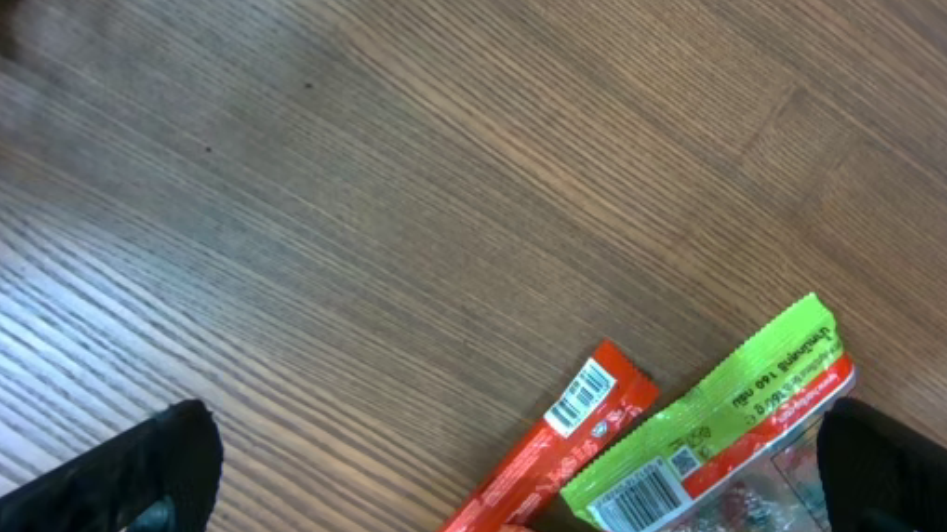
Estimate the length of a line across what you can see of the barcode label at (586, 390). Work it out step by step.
True size ~ 3.3 cm
Edge pixels: (555, 430), (604, 369)
Apparent size = sqrt((604 - 555)**2 + (430 - 369)**2) = 78 px
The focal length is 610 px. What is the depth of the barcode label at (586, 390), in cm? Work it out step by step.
Depth = focal length * true size / apparent size = 610 * 3.3 / 78 = 25.8 cm
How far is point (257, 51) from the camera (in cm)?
23.0
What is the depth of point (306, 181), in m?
0.238
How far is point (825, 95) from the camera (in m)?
0.257
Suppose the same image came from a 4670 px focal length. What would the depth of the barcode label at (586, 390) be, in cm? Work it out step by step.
Depth = focal length * true size / apparent size = 4670 * 3.3 / 78 = 197.6 cm
